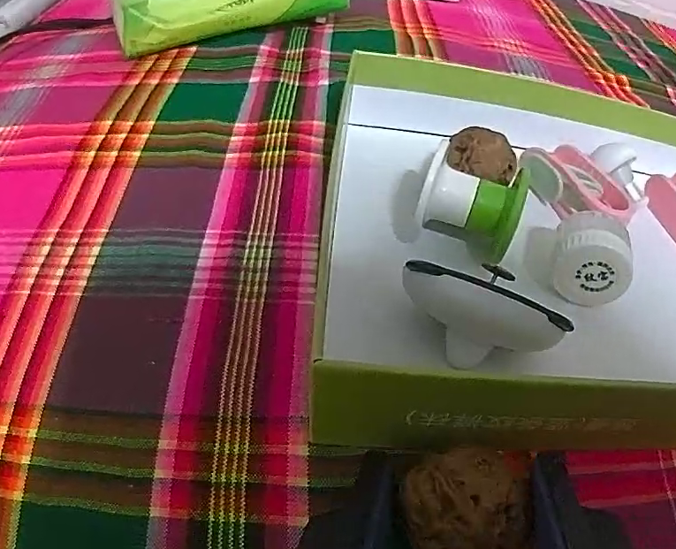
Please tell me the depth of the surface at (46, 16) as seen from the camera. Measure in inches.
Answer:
The depth is 13.1 in.
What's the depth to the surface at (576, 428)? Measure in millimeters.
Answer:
About 118 mm.
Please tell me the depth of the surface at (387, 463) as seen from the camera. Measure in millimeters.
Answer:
It's 110 mm away.
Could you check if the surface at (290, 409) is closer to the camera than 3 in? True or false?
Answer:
false
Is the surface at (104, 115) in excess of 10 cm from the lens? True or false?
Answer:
true
